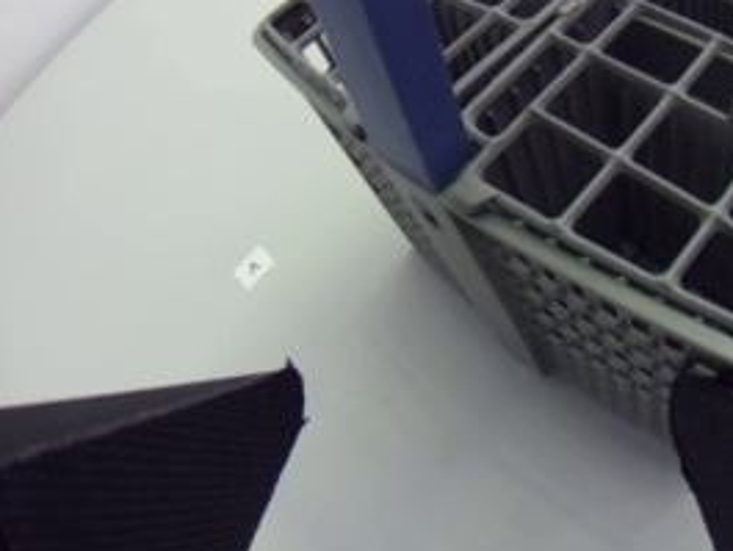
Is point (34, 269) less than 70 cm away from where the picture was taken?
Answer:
yes
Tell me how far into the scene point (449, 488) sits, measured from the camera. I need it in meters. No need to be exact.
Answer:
About 0.20 m.
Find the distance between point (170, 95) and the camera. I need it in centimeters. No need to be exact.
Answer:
Around 38 cm.
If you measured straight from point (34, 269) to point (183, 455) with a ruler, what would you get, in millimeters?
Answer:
Around 343 mm.
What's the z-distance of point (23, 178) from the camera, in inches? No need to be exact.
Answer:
Close to 16 in.
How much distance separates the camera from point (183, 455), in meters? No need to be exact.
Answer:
It's roughly 0.08 m from the lens.
